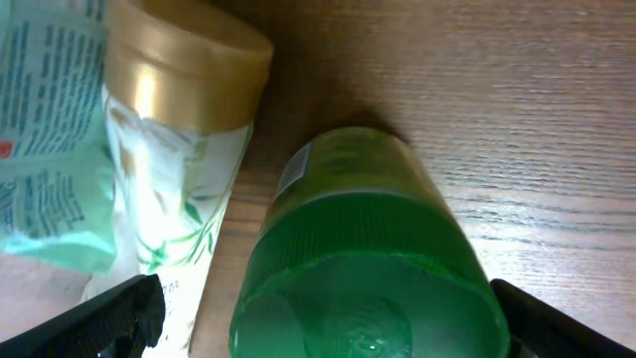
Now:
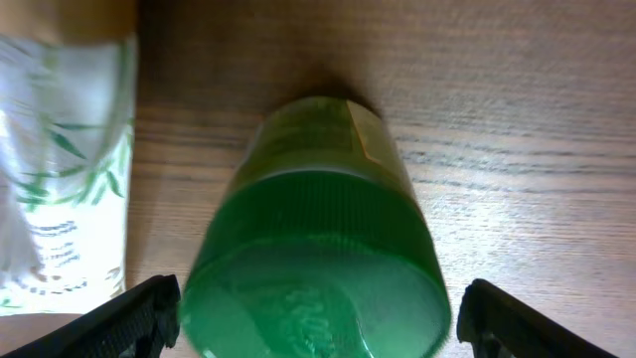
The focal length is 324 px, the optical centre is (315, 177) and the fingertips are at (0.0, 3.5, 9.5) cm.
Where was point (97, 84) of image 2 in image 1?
[226, 161]
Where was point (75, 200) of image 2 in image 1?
[185, 260]
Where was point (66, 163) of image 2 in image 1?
[188, 229]
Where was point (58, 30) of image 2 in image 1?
[212, 121]
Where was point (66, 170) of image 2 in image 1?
[186, 235]
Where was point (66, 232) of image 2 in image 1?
[170, 290]
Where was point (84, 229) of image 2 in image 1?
[182, 287]
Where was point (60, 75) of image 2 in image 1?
[206, 156]
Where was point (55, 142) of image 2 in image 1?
[186, 212]
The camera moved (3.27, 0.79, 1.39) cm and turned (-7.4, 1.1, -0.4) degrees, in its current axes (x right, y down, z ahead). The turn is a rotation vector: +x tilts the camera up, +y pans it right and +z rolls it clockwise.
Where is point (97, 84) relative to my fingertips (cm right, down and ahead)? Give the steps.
Match in image 1: (226, 161)
Lens distortion: small
Without the rotation = (226, 161) rotated by (7.4, -1.1, 0.4) degrees = (218, 118)
Disparity in x = 218 - 97 = 121 px
Pixels from centre = 218 - 315 = -97 px
Depth = (focal length × move right - pixels from centre × move ahead) / disparity = (324 × 3.27 - (-97) × 1.39) / 121 = (1059.48 - (-134.83)) / 121 = 1194.31 / 121 = 9.9 cm
Right of the camera = (x - centre x) × depth / focal length = (97 - 315) × 9.9 / 324 = -6.7 cm
Down from the camera = (y - centre y) × depth / focal length = (84 - 177) × 9.9 / 324 = -2.8 cm
Offset = (right, down, depth) - fingertips = (-6.7, -2.8, 9.9) - (0.0, 3.5, 9.5) = (-6.7, -6.3, 0.4) cm
Between the fingers? no
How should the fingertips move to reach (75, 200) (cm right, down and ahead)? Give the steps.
Match in image 1: (185, 260)
Lens distortion: small
Without the rotation = (185, 260) rotated by (7.4, -1.1, 0.4) degrees = (181, 216)
Disparity in x = 181 - 75 = 106 px
Pixels from centre = 181 - 315 = -134 px
Depth = (focal length × move right - pixels from centre × move ahead) / disparity = (324 × 3.27 - (-134) × 1.39) / 106 = (1059.48 - (-186.26)) / 106 = 1245.74 / 106 = 11.8 cm
Right of the camera ≈ -8.9 cm
Down from the camera ≈ 0.8 cm
Offset = (right, down, depth) - fingertips = (-8.9, 0.8, 11.8) - (0.0, 3.5, 9.5) = (-8.9, -2.7, 2.3) cm
Between the fingers? no
